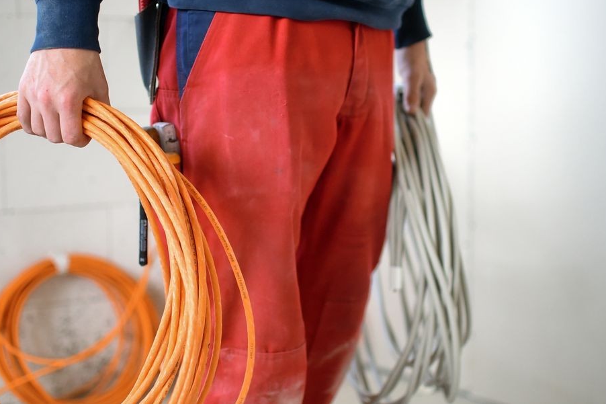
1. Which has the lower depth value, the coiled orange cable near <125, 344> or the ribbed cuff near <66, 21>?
ribbed cuff
